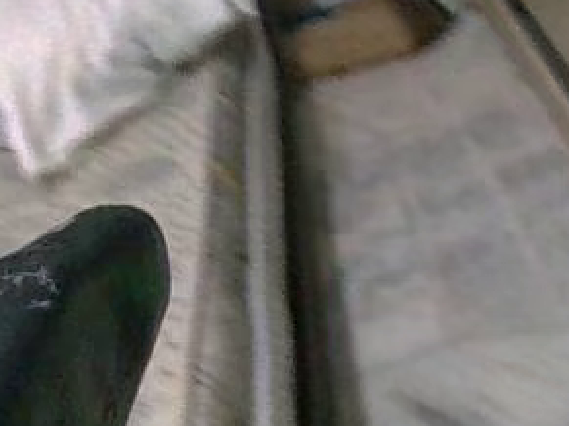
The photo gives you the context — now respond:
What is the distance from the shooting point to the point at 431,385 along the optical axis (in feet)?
3.424

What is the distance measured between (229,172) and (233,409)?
29.8 cm

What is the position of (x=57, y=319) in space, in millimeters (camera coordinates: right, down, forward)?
(-20, 9, 73)

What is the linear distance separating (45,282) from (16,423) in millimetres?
16

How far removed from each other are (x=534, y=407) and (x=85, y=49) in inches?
26.58

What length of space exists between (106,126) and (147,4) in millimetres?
145

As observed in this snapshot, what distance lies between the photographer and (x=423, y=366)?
107.3 cm

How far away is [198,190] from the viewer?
0.791 metres

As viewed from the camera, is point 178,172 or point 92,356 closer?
point 92,356

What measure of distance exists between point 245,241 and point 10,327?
71.0 centimetres

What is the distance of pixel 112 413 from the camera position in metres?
0.089

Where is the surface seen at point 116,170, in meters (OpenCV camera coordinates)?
(-0.173, -0.044, 0.855)

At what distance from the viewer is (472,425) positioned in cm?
98.2

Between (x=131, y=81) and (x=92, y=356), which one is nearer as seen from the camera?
(x=92, y=356)

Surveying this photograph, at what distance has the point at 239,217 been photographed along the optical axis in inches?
31.42

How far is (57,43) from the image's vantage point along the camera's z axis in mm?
871

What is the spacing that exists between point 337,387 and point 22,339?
1040mm

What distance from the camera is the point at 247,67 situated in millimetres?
1068

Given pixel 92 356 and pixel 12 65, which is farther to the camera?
pixel 12 65

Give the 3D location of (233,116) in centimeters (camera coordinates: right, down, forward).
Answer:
(-5.7, -11.1, 93.3)

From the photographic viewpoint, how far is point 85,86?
0.882 meters
